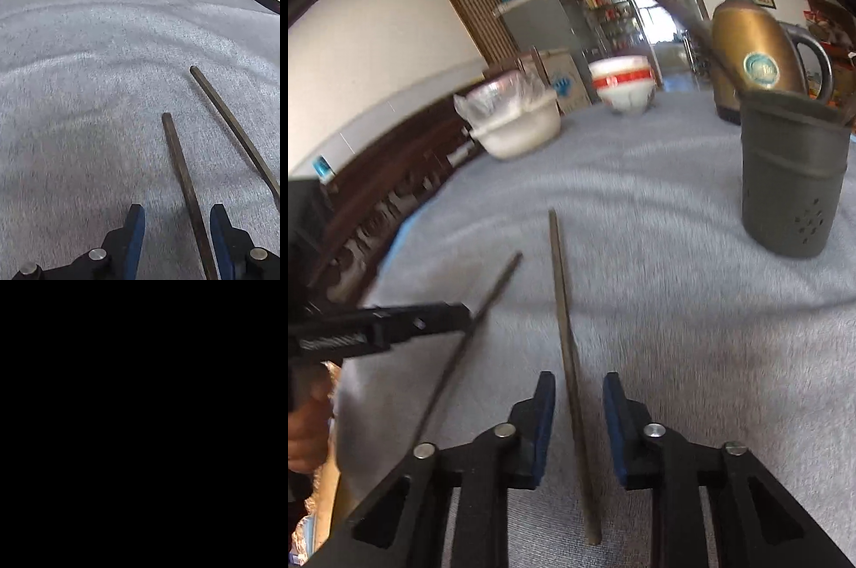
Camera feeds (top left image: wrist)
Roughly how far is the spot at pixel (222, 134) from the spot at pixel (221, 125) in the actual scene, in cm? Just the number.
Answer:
1
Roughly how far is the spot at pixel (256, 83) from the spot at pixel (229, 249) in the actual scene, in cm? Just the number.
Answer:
19
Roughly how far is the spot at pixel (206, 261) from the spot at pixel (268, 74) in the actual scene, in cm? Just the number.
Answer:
21
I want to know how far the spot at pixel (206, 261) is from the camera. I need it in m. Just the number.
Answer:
0.12
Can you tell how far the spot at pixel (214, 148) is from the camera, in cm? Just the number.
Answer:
17
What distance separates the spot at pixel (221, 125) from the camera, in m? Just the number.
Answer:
0.18
